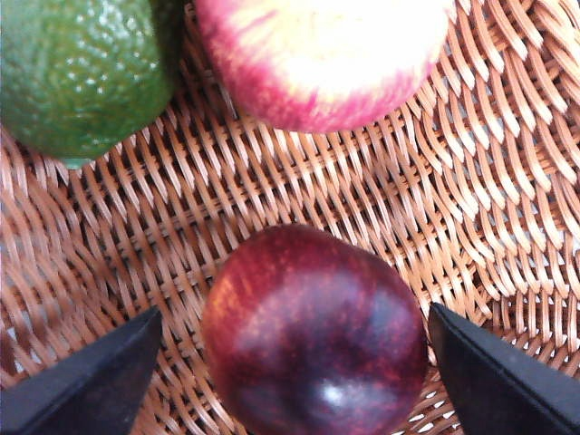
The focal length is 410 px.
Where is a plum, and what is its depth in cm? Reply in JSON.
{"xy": [313, 334], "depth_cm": 9.8}
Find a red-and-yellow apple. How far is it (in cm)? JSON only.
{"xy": [325, 59], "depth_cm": 9.5}
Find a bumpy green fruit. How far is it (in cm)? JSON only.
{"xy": [82, 78], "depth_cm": 10.4}
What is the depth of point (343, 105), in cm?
10.2
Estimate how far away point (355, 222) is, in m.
0.16
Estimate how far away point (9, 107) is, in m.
0.11
